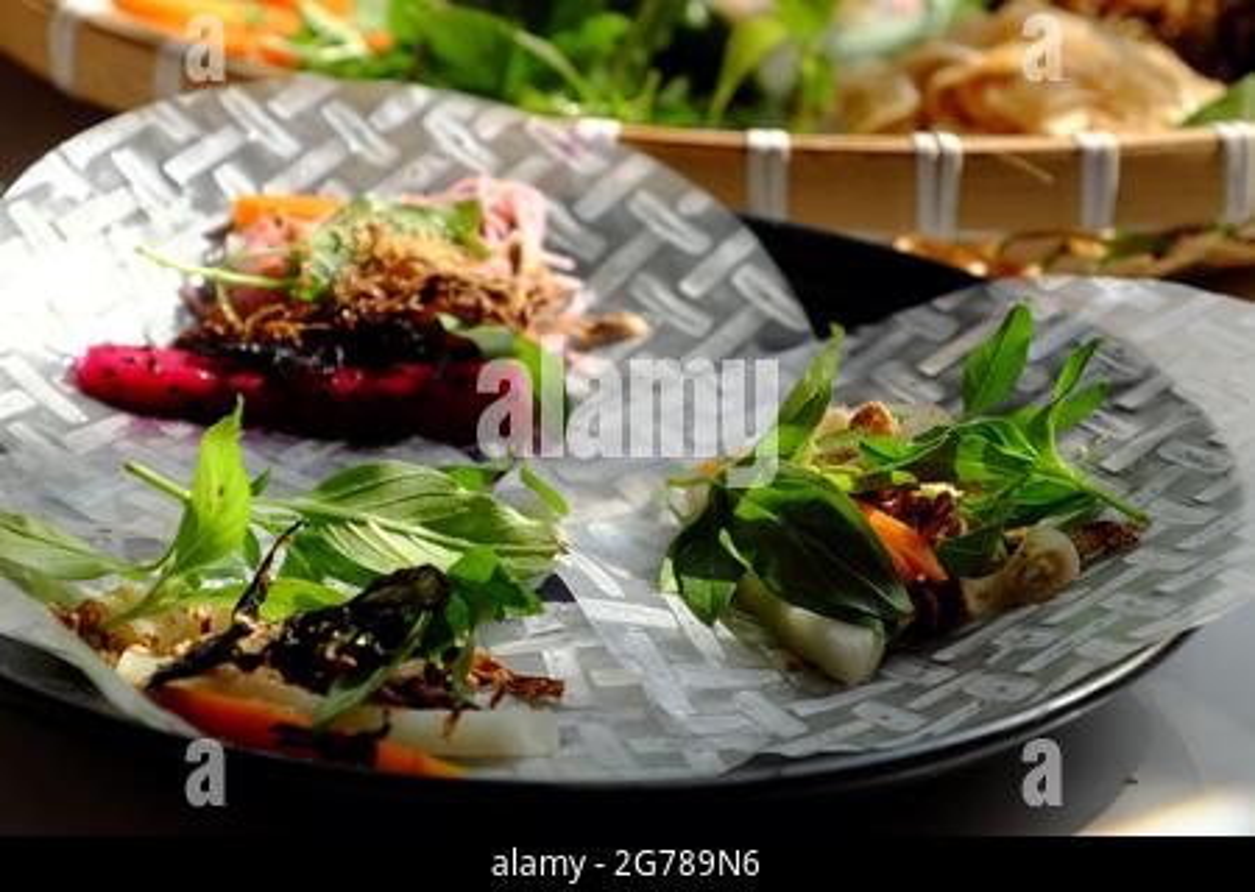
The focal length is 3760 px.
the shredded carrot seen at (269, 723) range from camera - 78.5 centimetres
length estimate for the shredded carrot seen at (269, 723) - 6.6 centimetres
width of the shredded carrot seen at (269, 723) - 0.9 centimetres
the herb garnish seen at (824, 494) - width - 6.8 centimetres
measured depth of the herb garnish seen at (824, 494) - 85.5 centimetres
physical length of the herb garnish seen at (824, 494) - 10.8 centimetres
